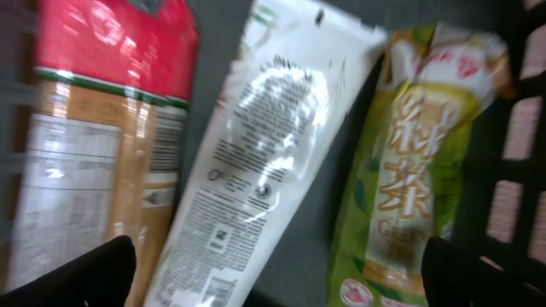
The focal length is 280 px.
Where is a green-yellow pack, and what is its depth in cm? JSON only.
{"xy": [444, 77], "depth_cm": 10.6}
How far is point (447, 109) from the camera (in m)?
0.108
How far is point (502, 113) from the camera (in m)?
0.125
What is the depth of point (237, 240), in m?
0.139
